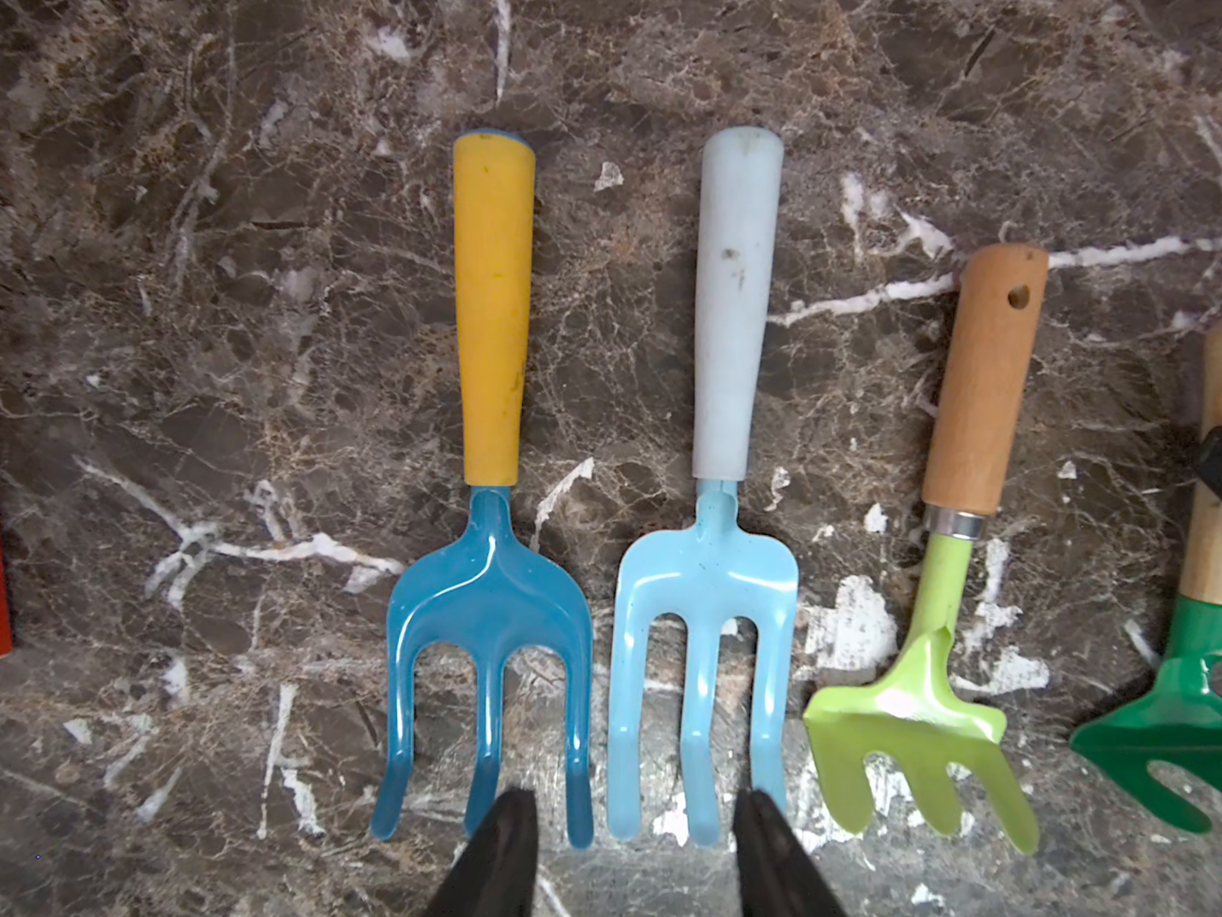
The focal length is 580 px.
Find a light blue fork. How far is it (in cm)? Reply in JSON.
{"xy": [712, 574], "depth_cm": 19.6}
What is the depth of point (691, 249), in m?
0.199
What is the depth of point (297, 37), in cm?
19.2
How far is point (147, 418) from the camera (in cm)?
19.9
